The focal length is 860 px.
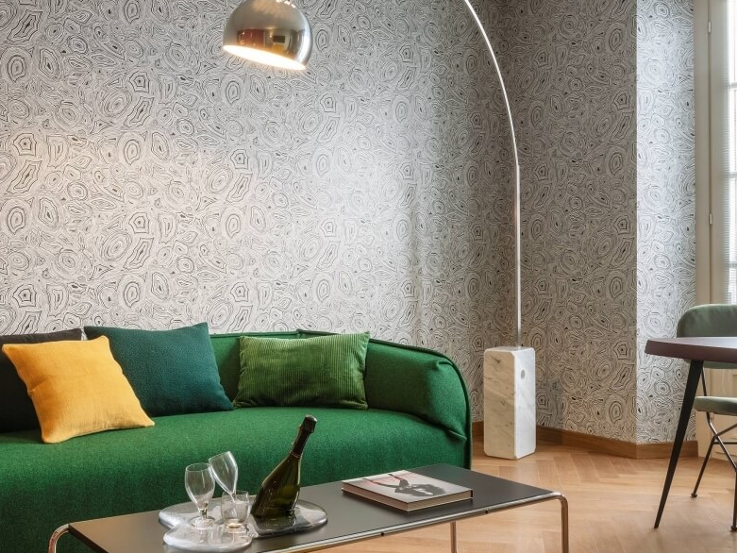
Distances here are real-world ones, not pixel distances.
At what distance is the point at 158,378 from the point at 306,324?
4.02ft

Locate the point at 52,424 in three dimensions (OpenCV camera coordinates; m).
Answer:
(-1.15, 0.54, 3.10)

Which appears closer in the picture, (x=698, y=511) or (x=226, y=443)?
(x=226, y=443)

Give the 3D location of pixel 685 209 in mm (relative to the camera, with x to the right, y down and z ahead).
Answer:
(1805, -380, 5013)

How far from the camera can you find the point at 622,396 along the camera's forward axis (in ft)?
16.2

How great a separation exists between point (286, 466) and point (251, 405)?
1.78 meters

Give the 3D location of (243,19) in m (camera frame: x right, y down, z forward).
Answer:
(-0.40, -0.83, 2.76)

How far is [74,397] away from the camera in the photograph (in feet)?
10.4

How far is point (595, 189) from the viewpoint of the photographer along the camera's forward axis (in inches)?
199

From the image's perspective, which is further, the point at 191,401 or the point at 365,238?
the point at 365,238

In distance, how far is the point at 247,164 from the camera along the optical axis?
14.7 ft

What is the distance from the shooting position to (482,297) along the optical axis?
5.42 m

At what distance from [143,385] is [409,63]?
8.50 ft

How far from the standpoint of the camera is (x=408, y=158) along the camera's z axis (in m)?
5.11

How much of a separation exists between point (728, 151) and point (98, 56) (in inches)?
134

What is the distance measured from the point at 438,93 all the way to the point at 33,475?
3.39 metres

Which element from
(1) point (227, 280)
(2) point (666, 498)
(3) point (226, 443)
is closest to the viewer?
(3) point (226, 443)

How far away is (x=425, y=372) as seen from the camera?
12.4 feet

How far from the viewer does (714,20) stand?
493 cm

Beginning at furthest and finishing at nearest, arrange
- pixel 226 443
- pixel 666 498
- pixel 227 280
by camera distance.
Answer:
1. pixel 227 280
2. pixel 666 498
3. pixel 226 443

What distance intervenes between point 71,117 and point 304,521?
99.7 inches

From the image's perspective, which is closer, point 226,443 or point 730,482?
point 226,443

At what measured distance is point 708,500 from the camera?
3.95 meters
